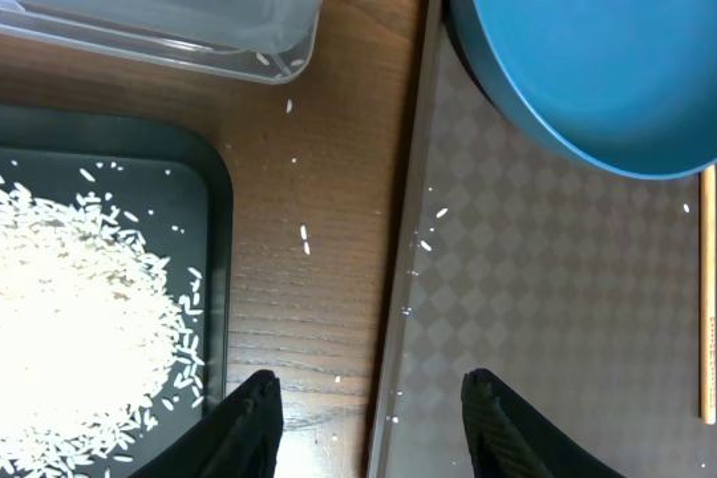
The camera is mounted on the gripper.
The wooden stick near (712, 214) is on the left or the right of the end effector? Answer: My answer: right.
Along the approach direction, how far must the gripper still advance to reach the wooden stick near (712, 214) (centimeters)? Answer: Approx. 19 centimeters.
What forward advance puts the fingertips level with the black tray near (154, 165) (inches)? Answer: 4 inches from the fingertips.
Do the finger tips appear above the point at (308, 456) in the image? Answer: Yes.
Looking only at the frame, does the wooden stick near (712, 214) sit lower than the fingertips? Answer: No.
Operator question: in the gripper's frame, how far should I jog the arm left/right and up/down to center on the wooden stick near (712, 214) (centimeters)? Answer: Go 22 centimeters to the right and 4 centimeters down.
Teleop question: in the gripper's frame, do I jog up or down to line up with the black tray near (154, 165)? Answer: For pointing at the black tray near (154, 165), the required vertical shift in the tool frame is up.
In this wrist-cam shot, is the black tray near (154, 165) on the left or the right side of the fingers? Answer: That's left.
